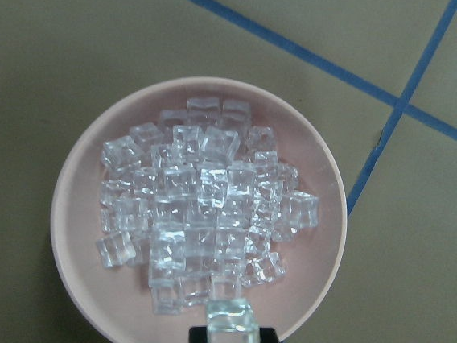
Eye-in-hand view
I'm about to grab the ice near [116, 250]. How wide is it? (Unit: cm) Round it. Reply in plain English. The ice near [116, 250]: about 3 centimeters.
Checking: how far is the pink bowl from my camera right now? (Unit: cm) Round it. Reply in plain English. Roughly 30 centimeters.
